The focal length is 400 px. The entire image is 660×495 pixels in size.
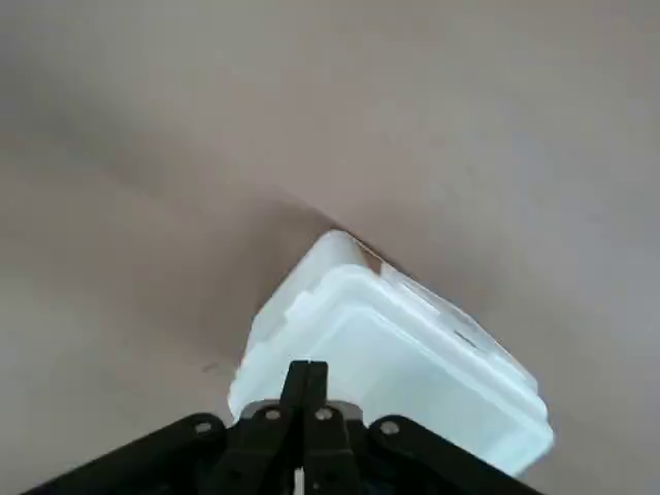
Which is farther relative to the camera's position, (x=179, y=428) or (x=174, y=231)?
(x=174, y=231)

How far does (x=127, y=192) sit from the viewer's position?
339 millimetres

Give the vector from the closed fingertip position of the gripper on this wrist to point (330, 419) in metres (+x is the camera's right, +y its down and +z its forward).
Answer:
(0.008, -0.006, -0.050)

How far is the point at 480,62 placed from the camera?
0.324 meters

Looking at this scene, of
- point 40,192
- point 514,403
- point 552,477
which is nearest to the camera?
point 514,403

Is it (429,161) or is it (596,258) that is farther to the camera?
(596,258)

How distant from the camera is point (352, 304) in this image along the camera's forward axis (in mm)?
246

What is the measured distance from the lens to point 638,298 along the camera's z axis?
42.3cm

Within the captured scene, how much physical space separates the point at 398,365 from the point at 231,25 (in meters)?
0.276

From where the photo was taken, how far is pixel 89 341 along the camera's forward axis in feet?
1.270

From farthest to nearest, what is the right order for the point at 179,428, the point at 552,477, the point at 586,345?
the point at 552,477 > the point at 586,345 > the point at 179,428

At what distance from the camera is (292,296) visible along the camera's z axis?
29.8 centimetres

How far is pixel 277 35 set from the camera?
30.5cm

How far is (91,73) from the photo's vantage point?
0.997ft

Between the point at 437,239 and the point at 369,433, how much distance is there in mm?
293

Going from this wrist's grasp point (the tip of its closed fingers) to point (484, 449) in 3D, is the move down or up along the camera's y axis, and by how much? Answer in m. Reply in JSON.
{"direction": "down", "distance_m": 0.095}

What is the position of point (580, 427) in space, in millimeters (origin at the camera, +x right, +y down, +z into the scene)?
(305, 214, 487)

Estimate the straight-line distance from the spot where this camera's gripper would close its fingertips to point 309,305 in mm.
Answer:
108

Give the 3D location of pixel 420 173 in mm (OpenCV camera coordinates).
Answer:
(78, -70, 355)

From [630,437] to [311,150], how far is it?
0.533 meters

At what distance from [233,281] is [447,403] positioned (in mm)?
214

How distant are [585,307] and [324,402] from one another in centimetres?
40.9

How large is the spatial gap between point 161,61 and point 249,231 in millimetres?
150

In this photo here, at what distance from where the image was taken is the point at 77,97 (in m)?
0.309

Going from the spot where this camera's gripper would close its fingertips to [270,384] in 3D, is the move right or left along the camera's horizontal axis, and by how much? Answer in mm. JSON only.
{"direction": "left", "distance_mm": 33}

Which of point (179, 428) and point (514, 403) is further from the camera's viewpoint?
point (514, 403)

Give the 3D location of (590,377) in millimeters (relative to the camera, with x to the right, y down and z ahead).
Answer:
(299, 144, 459)
